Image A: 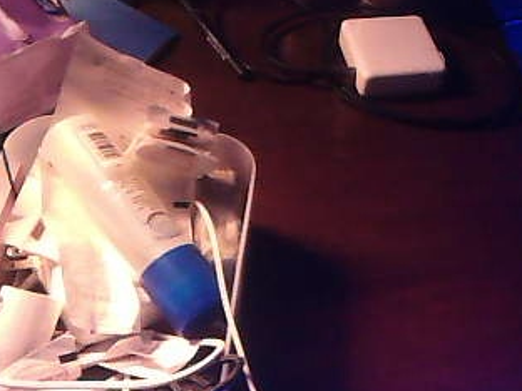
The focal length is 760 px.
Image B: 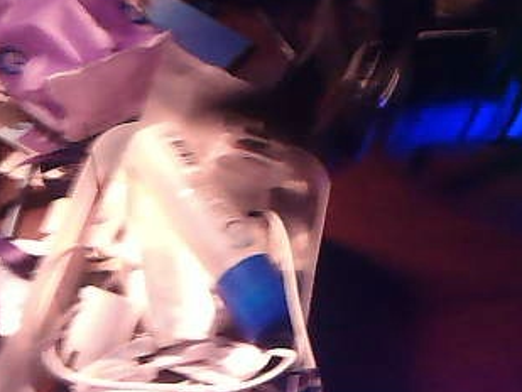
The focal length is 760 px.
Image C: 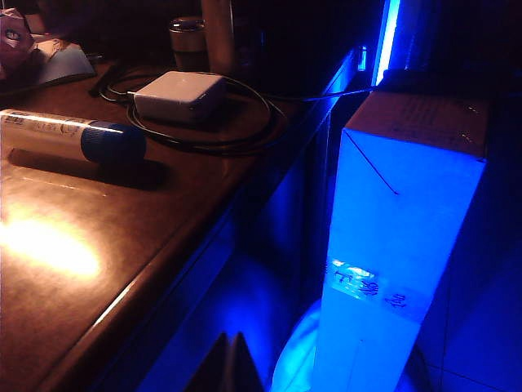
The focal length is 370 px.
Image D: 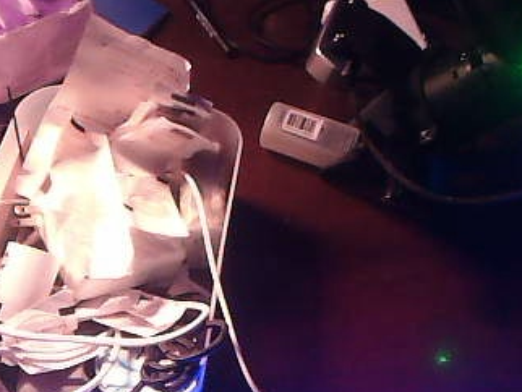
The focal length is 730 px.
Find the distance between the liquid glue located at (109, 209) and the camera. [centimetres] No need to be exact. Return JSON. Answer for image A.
{"estimate_cm": 46}
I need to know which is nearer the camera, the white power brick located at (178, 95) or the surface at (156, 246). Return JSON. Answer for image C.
{"estimate": "surface at (156, 246)"}
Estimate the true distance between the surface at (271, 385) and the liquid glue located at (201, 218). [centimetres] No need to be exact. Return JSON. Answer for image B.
{"estimate_cm": 11}
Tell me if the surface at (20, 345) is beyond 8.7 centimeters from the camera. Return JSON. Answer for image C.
{"estimate": true}
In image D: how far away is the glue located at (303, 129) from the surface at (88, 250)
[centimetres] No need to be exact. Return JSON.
{"estimate_cm": 21}
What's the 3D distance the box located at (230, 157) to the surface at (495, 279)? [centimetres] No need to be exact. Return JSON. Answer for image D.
{"estimate_cm": 21}
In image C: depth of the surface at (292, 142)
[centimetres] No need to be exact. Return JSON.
{"estimate_cm": 41}
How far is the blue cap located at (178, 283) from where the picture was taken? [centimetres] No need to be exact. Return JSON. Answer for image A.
{"estimate_cm": 44}
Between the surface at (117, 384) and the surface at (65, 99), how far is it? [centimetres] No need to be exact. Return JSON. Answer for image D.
{"estimate_cm": 20}
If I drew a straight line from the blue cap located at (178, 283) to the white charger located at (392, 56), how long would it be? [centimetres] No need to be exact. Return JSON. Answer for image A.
{"estimate_cm": 32}
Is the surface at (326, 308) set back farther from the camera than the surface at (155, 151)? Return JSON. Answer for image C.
{"estimate": true}
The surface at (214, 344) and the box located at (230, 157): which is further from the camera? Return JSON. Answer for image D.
{"estimate": "box located at (230, 157)"}
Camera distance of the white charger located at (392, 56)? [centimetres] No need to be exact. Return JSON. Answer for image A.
{"estimate_cm": 66}
